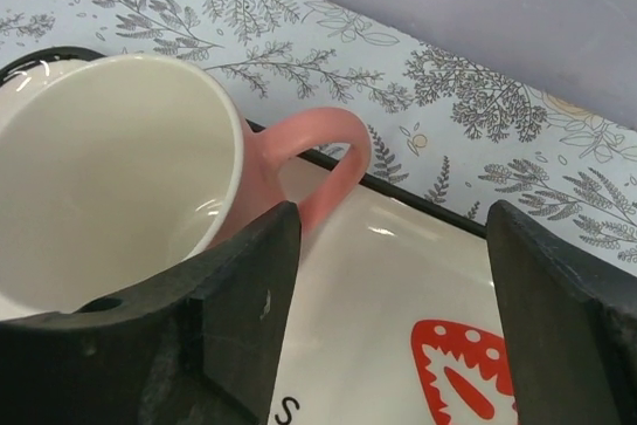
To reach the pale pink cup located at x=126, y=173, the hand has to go left.
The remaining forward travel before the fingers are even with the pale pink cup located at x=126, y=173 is 3.4 cm.
